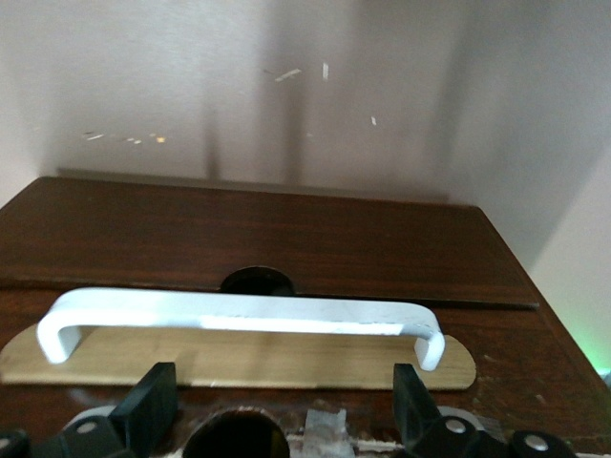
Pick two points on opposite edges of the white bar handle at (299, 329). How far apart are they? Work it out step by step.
Actual size ~ 16.0 cm
Edges: (37, 325), (441, 332)
Apparent size = sqrt((441 - 37)**2 + (332 - 325)**2) = 404 px
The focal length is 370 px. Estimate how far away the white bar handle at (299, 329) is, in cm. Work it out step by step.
Depth = focal length * actual size / apparent size = 370 * 16.0 / 404 = 14.7 cm
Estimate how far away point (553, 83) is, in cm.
24.5
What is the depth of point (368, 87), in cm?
24.3
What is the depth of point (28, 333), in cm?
16.5
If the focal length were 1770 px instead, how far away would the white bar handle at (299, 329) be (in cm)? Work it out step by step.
Depth = focal length * actual size / apparent size = 1770 * 16.0 / 404 = 70.1 cm
